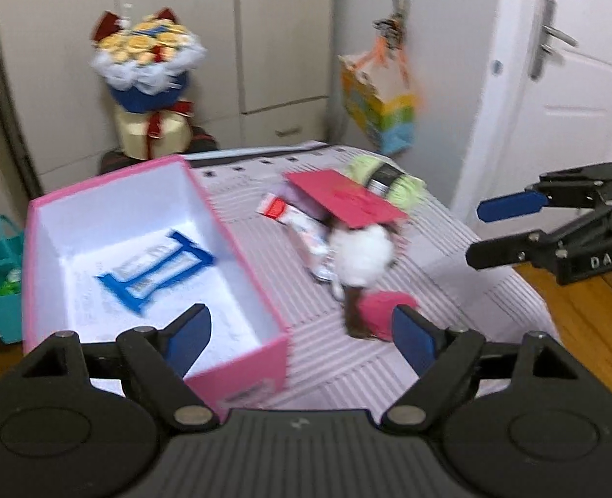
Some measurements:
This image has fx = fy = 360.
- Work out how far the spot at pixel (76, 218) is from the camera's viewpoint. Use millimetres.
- It's roughly 390 millimetres from the lens.
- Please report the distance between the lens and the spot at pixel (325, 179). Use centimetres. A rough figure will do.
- Approximately 51 centimetres.
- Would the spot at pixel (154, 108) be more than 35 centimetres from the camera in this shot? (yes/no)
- yes
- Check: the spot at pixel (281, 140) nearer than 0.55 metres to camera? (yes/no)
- no
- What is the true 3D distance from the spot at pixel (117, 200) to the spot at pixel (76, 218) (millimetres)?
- Estimated: 61 millimetres.
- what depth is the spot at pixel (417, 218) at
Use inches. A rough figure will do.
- Roughly 21 inches.
